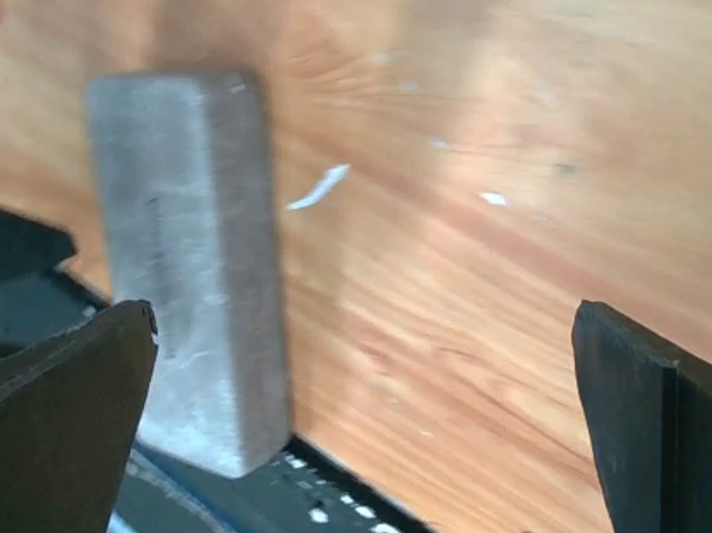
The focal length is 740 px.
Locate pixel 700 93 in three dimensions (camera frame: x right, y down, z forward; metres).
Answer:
(0.093, -0.047, 0.191)

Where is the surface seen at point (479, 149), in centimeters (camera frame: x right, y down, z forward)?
(4.0, -3.8, 23.4)

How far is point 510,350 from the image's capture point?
24.9 cm

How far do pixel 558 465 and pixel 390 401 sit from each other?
68 mm

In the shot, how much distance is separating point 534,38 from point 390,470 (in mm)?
175

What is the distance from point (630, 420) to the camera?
115 mm

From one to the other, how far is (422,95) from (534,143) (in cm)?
4.1

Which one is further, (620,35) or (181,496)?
(181,496)

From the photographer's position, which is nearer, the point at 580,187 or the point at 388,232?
the point at 580,187

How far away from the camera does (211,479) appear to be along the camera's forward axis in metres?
0.367

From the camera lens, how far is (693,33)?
18.8cm

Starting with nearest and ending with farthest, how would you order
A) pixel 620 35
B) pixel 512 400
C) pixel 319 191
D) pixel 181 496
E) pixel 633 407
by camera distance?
pixel 633 407, pixel 620 35, pixel 512 400, pixel 319 191, pixel 181 496

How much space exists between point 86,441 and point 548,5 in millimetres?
167

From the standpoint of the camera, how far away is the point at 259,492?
34.9 centimetres

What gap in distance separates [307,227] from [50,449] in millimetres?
183

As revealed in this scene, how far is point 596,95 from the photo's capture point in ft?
0.680

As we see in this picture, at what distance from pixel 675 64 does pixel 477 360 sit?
0.385 feet

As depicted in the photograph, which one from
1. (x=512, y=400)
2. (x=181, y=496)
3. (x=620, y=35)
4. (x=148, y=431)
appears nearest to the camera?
(x=620, y=35)

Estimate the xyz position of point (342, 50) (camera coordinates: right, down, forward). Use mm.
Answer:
(-5, -75, 253)

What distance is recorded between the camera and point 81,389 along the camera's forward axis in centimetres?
11.9

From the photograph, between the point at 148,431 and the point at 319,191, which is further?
the point at 148,431

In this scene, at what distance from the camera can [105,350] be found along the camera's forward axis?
129mm

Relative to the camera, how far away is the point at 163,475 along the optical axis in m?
0.385
